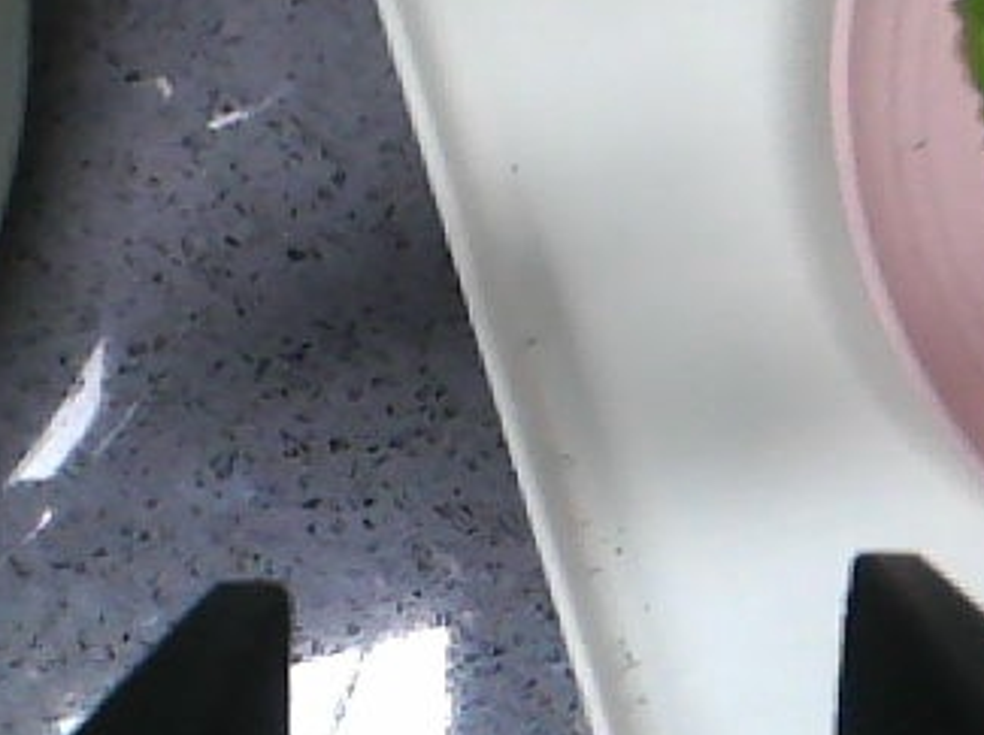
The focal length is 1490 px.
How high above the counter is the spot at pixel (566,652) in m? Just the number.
0.000
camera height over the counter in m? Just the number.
0.255
